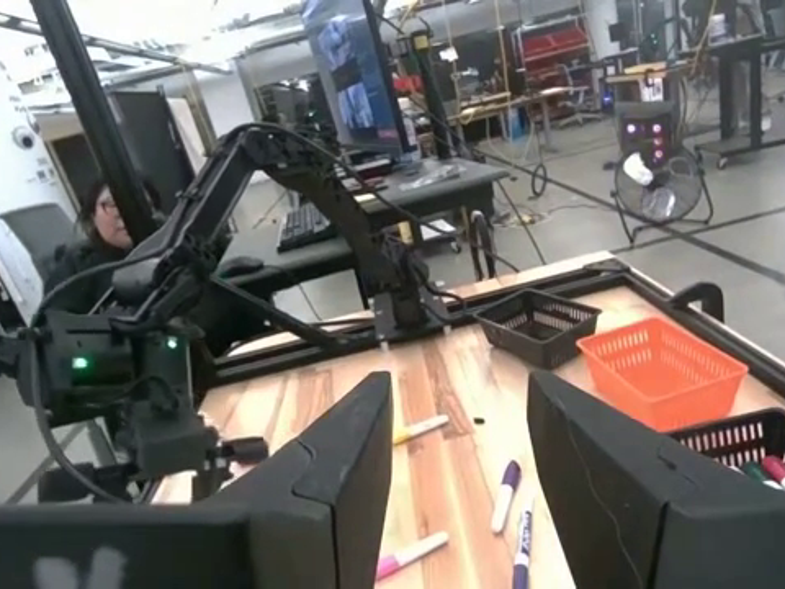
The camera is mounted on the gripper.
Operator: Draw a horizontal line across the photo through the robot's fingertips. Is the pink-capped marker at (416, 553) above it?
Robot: No.
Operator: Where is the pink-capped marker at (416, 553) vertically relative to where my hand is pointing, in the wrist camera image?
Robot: 32.4 centimetres down.
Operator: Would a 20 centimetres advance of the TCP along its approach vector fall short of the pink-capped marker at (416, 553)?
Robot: Yes.
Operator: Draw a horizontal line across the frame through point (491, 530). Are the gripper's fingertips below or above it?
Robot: Above.
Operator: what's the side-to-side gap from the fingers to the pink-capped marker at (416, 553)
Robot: 0.4 centimetres to the left.
